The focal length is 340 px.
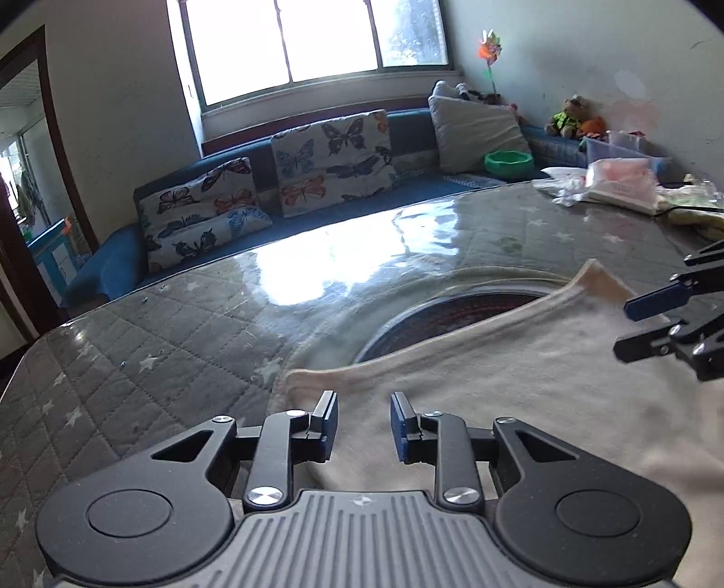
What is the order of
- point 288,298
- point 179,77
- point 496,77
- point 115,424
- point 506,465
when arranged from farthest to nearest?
point 496,77 > point 179,77 > point 288,298 > point 115,424 > point 506,465

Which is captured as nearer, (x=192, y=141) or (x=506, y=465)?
(x=506, y=465)

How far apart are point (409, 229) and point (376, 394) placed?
0.255 metres

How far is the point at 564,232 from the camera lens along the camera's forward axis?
1.144 ft

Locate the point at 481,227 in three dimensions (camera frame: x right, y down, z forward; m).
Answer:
(0.142, -0.108, 0.380)

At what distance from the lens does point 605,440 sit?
0.485 feet

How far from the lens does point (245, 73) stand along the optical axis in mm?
1896

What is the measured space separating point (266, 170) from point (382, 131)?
0.635 m

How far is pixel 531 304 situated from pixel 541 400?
0.317ft

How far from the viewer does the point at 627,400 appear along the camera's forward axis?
0.163 metres

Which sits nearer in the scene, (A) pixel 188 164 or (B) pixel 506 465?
(B) pixel 506 465

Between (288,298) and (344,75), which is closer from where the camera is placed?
(288,298)

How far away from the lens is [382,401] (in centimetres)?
20.4

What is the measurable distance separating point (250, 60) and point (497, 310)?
2.647 metres

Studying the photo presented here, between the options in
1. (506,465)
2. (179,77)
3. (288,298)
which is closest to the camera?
(506,465)

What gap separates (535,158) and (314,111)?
1.429 meters

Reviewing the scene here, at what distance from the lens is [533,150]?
1683 mm

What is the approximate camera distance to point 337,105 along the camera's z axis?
6.937 ft

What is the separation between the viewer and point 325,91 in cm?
203.8

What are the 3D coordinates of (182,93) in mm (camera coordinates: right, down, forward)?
(-966, -1191, 1300)

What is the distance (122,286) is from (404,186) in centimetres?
141.6

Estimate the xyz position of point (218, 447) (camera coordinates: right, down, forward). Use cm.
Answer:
(-3.8, 3.4, 7.9)

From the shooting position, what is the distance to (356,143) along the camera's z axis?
155.0cm
